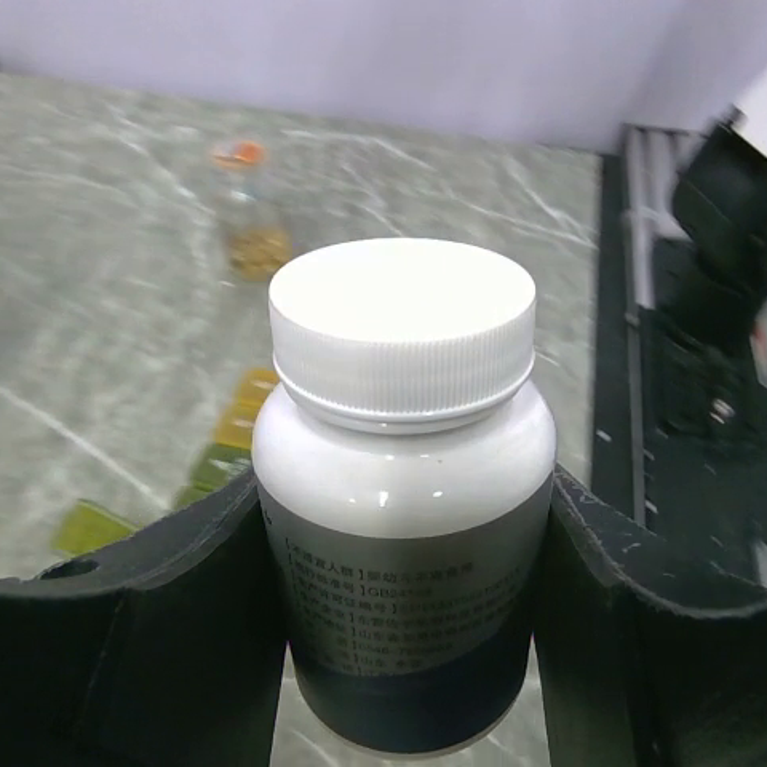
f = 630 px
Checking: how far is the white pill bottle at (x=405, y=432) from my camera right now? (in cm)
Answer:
~8.3 cm.
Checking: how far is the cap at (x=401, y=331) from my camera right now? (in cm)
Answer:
~7.9 cm.
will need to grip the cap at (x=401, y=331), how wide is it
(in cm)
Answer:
~3.6 cm.
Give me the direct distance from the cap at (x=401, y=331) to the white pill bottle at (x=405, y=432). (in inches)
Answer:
~0.5 in.
